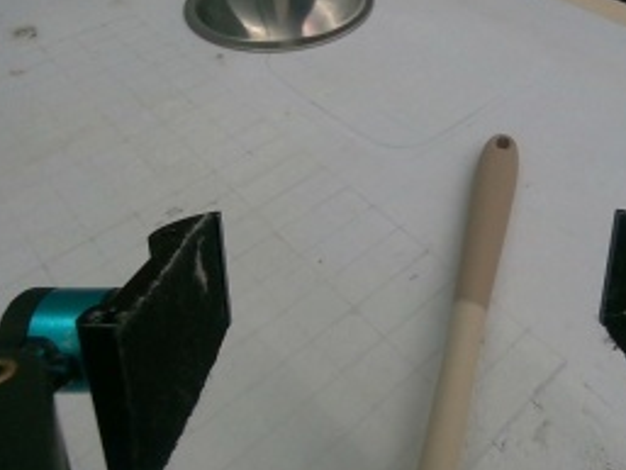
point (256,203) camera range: 280 millimeters
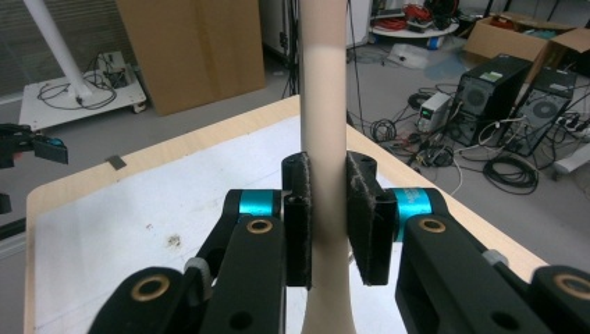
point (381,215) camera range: 75 millimeters
